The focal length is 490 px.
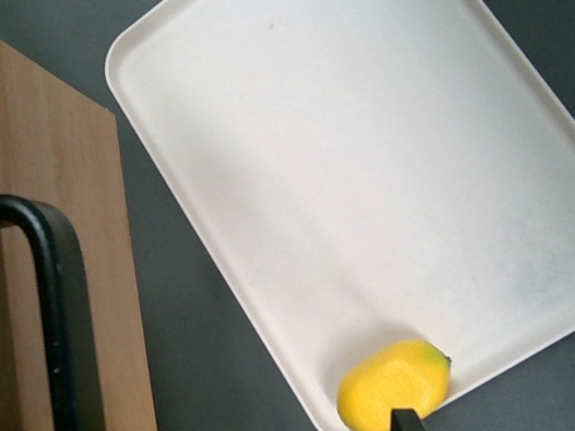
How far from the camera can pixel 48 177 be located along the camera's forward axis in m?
0.206

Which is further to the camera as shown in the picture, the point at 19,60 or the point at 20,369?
the point at 19,60

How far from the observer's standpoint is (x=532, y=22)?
1.183 ft

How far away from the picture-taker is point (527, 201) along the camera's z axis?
350 millimetres

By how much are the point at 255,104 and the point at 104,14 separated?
6.42 inches

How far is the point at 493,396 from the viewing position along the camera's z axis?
34.2 cm

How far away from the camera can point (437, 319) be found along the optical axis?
1.155ft

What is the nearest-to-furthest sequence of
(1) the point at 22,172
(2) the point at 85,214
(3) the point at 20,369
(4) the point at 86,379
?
(4) the point at 86,379 → (3) the point at 20,369 → (1) the point at 22,172 → (2) the point at 85,214

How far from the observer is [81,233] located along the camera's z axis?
0.724 feet

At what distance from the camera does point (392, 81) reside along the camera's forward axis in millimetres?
376

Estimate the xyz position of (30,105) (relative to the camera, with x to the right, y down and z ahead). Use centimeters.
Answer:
(-11.0, -4.7, 20.8)

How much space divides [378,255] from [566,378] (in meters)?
0.154

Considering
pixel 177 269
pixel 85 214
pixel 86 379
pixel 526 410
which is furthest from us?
pixel 177 269

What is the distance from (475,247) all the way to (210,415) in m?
0.242

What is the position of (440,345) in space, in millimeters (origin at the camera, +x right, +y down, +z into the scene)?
(111, 95, 350)

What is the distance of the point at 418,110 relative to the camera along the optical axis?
0.370 meters

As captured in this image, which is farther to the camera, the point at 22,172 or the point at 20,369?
the point at 22,172

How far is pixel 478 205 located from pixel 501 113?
6.8cm

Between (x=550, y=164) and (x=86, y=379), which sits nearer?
(x=86, y=379)

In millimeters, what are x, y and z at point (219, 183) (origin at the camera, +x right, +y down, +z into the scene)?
(-55, -25, 393)

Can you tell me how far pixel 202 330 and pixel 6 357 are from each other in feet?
0.822

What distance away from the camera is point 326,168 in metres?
0.379

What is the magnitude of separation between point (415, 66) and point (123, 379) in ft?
0.975
